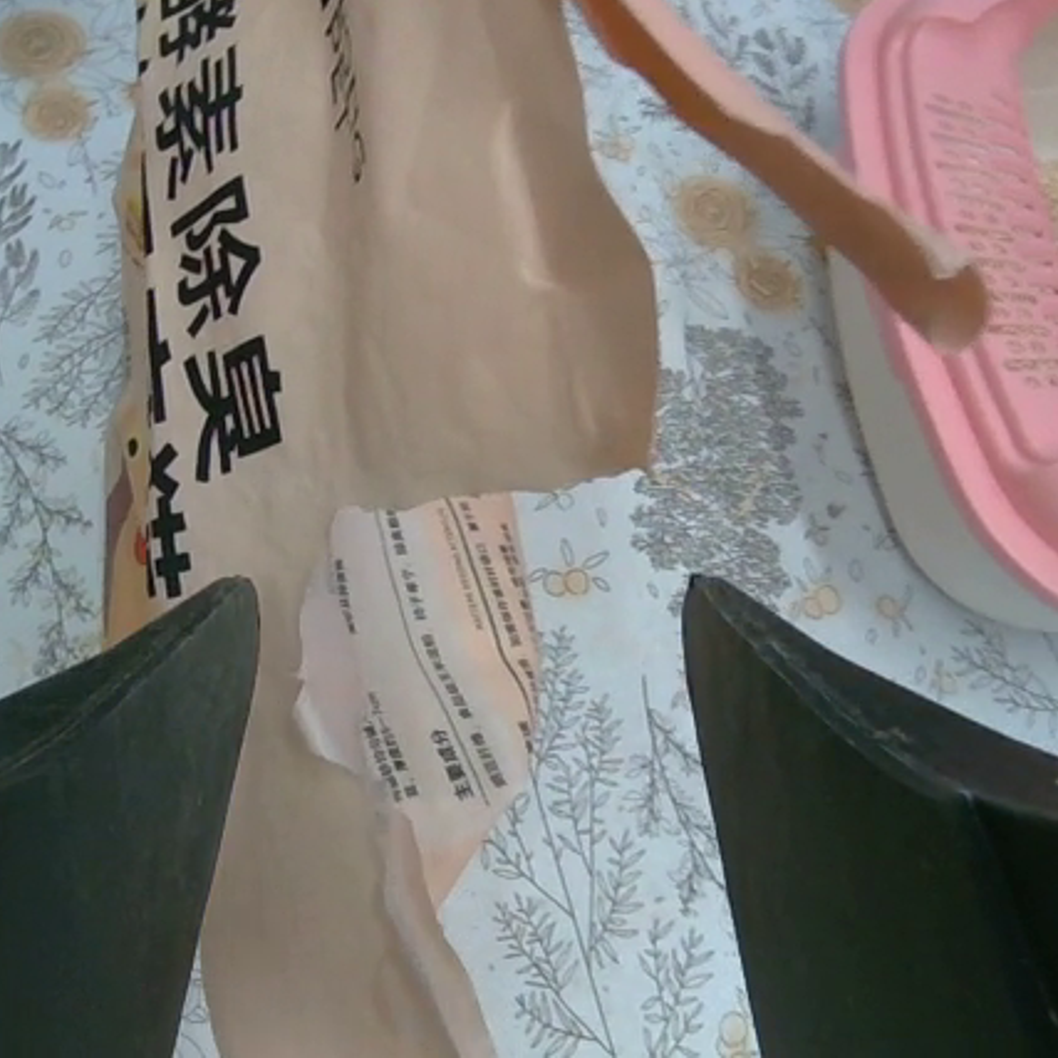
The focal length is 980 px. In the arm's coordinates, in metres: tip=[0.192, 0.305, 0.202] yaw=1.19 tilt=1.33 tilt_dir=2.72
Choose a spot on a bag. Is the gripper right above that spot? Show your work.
Bag: pixel (392, 283)
Where the gripper would land: (394, 786)
Gap right in the image: about -0.015 m
Gap up in the image: about 0.033 m
Image right, in the arm's axes = (cos(yaw), sin(yaw)) = (cos(1.19), sin(1.19)) = (0.372, 0.928)
Image up, in the arm's axes = (-sin(yaw), cos(yaw)) = (-0.928, 0.372)
Move = gap right * image right + gap up * image up = -0.015 * (0.372, 0.928) + 0.033 * (-0.928, 0.372) = (-0.036, -0.002) m
New position = tip + move = (0.192, 0.305) + (-0.036, -0.002) = (0.156, 0.303) m
Distance to move = sqrt((-0.036)^2 + (-0.002)^2) = 0.036 m
Lined up (within 0.02 m)? 0.036 >= 0.02, so no
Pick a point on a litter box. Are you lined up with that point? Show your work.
Litter box: pixel (1027, 489)
Where the gripper would land: (394, 786)
Gap right in the image: about 0.180 m
Gap up in the image: about 0.074 m
Image right, in the arm's axes = (cos(yaw), sin(yaw)) = (cos(1.19), sin(1.19)) = (0.372, 0.928)
Image up, in the arm's axes = (-sin(yaw), cos(yaw)) = (-0.928, 0.372)
Move = gap right * image right + gap up * image up = 0.180 * (0.372, 0.928) + 0.074 * (-0.928, 0.372) = (-0.002, 0.195) m
New position = tip + move = (0.192, 0.305) + (-0.002, 0.195) = (0.190, 0.500) m
Distance to move = sqrt((-0.002)^2 + 0.195^2) = 0.195 m
Lined up (within 0.02 m)? 0.195 >= 0.02, so no
